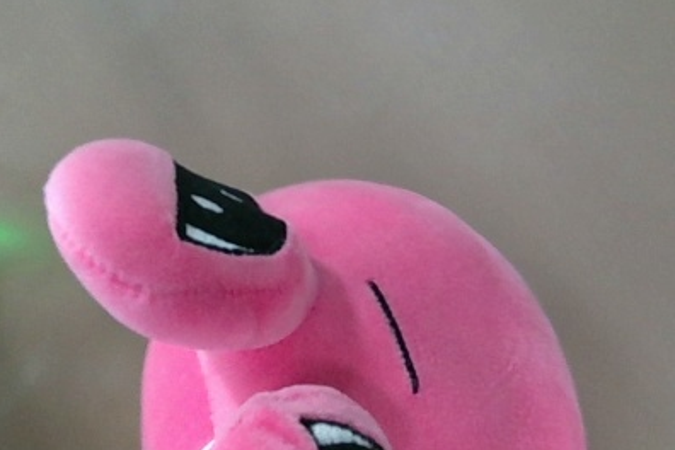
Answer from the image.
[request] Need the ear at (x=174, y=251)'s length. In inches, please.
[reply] A ruler laid along the ear at (x=174, y=251) would read about 3.0 inches.
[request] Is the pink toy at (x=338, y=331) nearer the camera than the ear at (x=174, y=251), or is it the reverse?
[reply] Looking at the pink toy at (x=338, y=331) and the ear at (x=174, y=251), the camera sits closer to the ear.
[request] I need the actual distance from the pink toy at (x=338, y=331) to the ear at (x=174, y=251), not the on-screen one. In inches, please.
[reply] distance from the pink toy at (x=338, y=331) to the ear at (x=174, y=251) is roughly 2.4 inches
